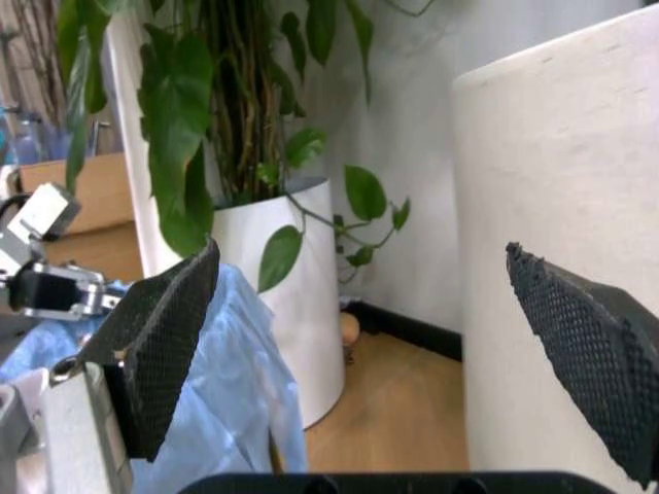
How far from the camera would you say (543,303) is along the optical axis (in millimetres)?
103

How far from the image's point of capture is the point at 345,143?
1095 mm

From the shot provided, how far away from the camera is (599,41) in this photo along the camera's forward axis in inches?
6.64

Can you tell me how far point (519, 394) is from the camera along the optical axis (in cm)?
25.3

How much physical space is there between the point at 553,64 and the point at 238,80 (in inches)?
24.44

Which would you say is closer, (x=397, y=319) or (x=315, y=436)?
(x=315, y=436)

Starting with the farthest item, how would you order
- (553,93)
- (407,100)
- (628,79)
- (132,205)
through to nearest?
(132,205) > (407,100) > (553,93) > (628,79)

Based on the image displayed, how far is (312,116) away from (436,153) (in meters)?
0.482

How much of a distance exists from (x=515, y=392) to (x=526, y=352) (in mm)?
33

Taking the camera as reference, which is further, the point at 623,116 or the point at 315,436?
the point at 315,436

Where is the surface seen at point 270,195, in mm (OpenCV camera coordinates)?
(-132, -93, 757)

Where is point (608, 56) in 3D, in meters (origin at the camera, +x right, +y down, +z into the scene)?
(0.140, -0.073, 0.166)

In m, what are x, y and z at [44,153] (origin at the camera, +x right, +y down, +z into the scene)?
(-1.175, -0.296, 1.354)

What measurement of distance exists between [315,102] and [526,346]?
102.1cm

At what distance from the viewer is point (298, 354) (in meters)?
0.746

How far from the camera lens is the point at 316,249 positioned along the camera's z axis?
29.29 inches

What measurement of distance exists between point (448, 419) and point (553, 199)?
0.628m

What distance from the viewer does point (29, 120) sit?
1343 mm

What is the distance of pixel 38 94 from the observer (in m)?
1.559

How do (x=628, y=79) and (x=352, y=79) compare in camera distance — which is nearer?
(x=628, y=79)

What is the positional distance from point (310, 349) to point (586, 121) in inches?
25.52

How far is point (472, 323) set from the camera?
316 millimetres

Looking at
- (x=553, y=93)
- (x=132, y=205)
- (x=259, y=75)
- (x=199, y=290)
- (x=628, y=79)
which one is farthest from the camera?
(x=132, y=205)
